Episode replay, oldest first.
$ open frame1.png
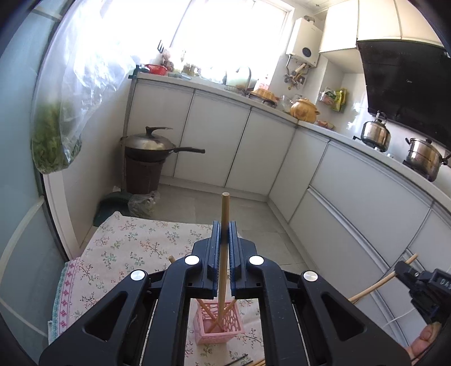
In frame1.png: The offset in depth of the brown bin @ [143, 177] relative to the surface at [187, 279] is eight hundred fifty-three millimetres.
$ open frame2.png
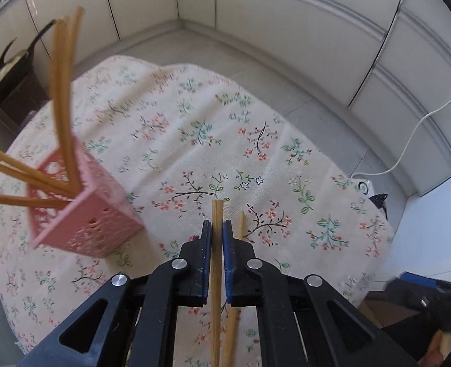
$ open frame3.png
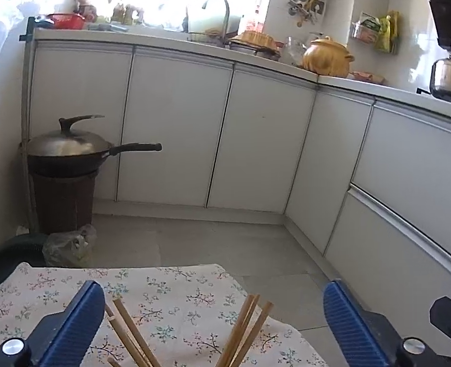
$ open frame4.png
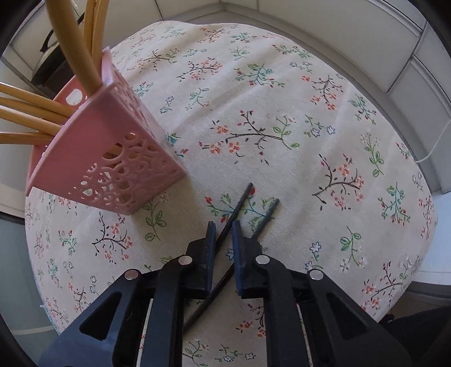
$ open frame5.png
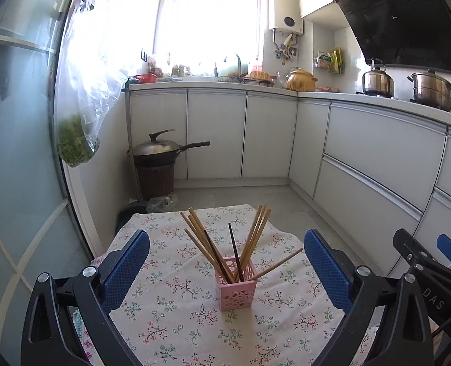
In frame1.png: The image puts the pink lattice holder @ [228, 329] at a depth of two hundred sixty millimetres.
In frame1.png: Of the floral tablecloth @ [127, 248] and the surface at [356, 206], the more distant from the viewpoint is the surface at [356, 206].
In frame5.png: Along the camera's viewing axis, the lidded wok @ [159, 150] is nine hundred eighty-four millimetres out.
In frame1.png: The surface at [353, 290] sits five hundred twenty-eight millimetres from the camera.
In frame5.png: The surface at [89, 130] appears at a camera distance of two hundred seventy-eight millimetres.
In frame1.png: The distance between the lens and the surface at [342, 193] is seven hundred sixty-eight millimetres.
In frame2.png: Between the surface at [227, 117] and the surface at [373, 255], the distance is two hundred seventy-six millimetres.
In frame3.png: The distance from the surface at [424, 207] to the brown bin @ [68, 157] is one thousand sixty millimetres.
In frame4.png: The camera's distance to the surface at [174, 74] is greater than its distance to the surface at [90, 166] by one hundred twelve millimetres.
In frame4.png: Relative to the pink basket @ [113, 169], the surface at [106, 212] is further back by fifty-eight millimetres.
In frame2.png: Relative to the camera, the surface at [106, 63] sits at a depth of three hundred twenty millimetres.
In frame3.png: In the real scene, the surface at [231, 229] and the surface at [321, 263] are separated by four hundred forty-nine millimetres, point to point.
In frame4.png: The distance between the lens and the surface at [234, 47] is one hundred eighty-eight millimetres.
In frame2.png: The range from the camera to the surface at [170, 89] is two hundred eighty-five millimetres.
